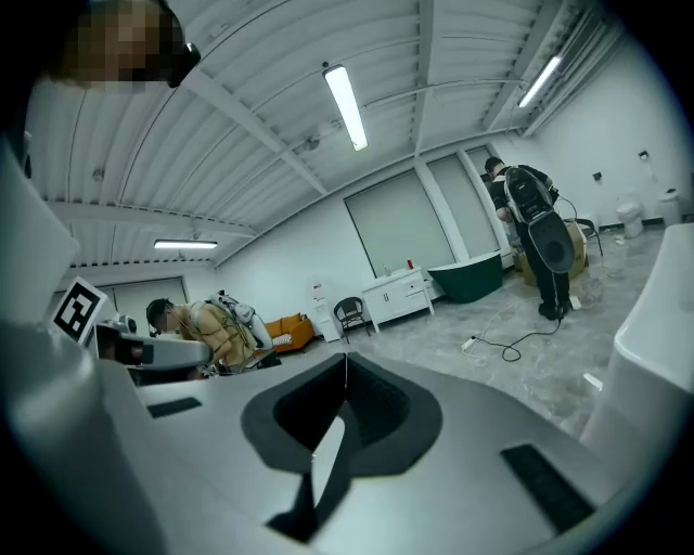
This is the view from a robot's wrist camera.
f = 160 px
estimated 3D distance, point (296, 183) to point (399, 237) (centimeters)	222
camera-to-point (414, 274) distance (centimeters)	248
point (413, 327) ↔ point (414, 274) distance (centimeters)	83
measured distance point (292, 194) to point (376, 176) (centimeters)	177
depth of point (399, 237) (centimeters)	314
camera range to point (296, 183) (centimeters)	269
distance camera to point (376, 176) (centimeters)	308
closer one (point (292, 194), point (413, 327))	point (413, 327)
